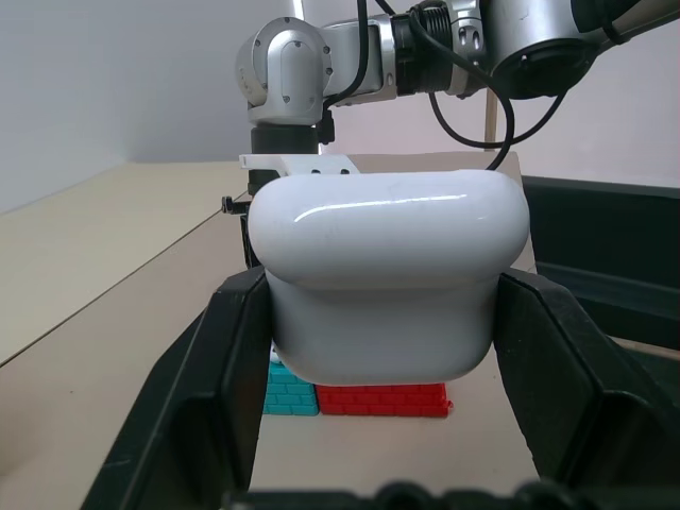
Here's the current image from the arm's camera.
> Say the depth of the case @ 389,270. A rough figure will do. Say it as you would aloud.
eight centimetres
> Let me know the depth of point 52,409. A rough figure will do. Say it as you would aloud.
twenty-seven centimetres
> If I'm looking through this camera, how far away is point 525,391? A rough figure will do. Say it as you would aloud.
eight centimetres
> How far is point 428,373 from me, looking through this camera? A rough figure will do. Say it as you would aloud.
nine centimetres
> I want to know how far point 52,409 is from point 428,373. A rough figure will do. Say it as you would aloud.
twenty-eight centimetres
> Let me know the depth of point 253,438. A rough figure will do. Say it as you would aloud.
seven centimetres
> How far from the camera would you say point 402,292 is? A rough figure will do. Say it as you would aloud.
nine centimetres
